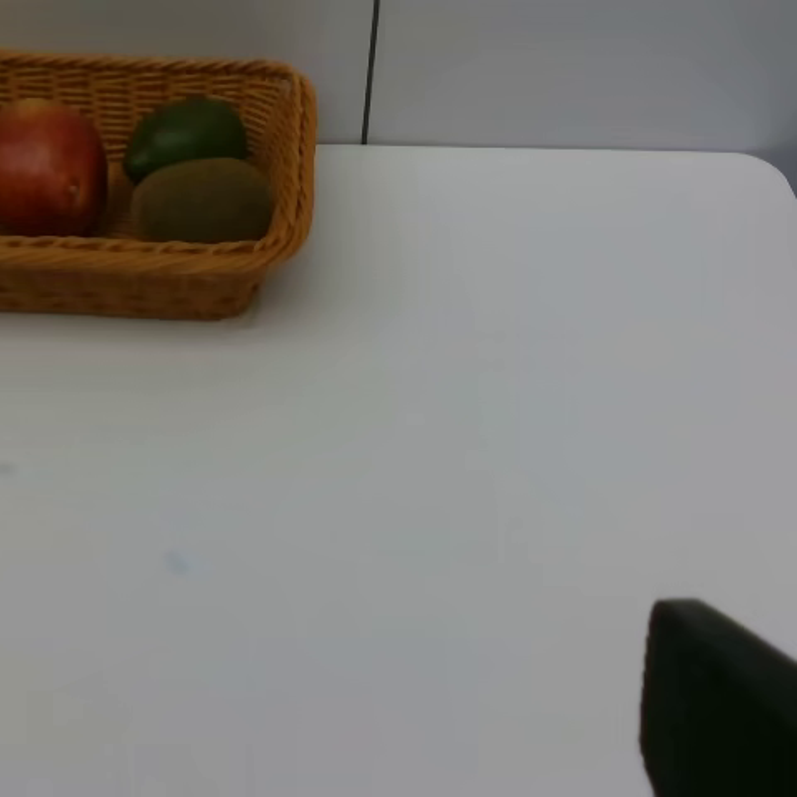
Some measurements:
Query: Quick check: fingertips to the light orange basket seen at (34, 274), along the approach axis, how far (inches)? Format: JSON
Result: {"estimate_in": 15.8}
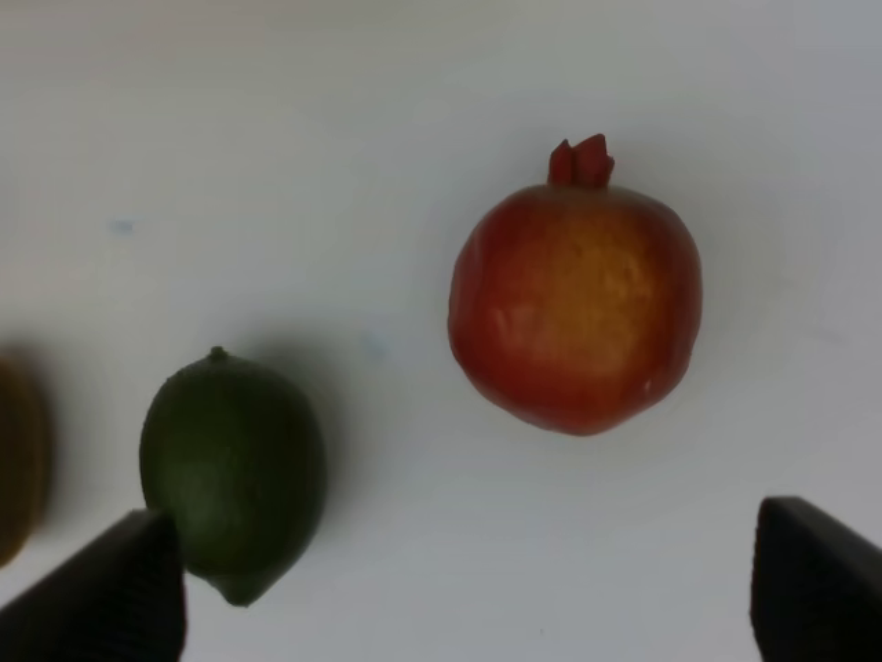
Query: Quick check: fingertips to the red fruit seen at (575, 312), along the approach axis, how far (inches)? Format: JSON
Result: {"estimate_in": 4.6}
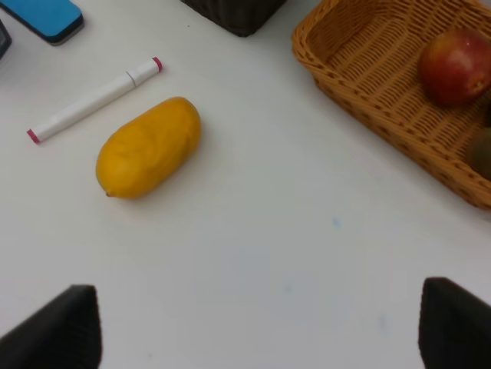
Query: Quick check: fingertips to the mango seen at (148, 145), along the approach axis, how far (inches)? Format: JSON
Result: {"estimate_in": 11.5}
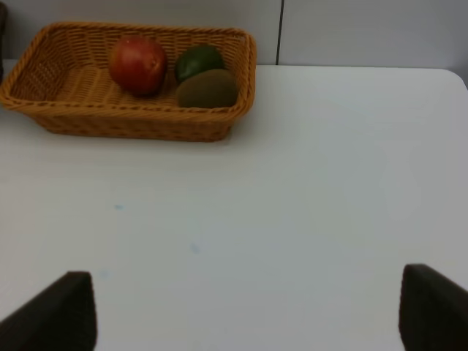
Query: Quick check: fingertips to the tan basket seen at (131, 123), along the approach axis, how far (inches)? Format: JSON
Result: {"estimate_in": 16.5}
